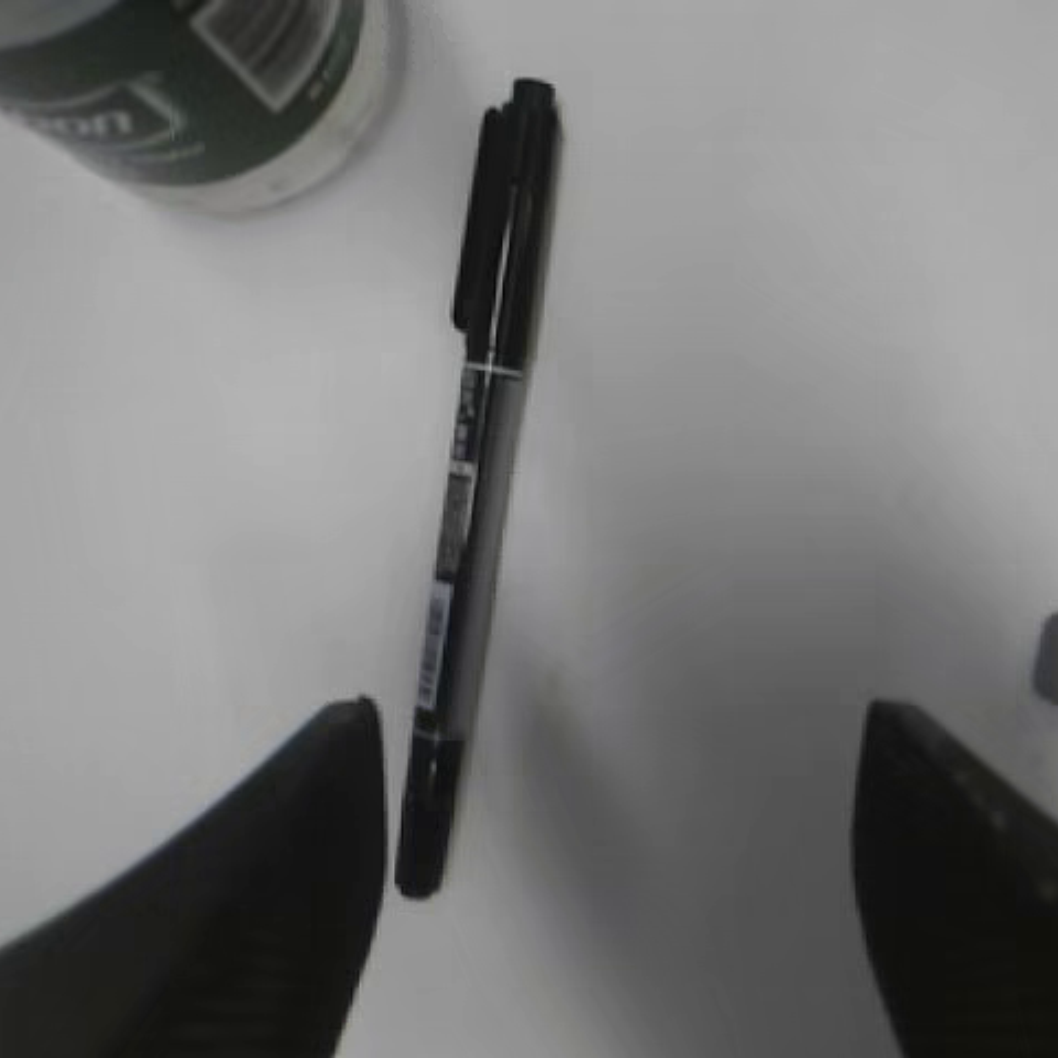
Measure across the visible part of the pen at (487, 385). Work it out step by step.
Real size ≈ 14.0 cm
Opposite edges: (424, 897), (526, 79)
Apparent size = √((526 − 424)² + (897 − 79)²) = 824 px
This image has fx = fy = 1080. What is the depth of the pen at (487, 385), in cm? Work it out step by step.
Distance = focal length × real size / apparent size = 1080 × 14.0 / 824 = 18.3 cm
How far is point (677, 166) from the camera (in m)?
0.190
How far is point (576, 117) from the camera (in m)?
0.190
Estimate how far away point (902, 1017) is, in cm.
10.5
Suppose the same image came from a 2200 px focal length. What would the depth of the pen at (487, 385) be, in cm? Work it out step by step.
Distance = focal length × real size / apparent size = 2200 × 14.0 / 824 = 37.4 cm
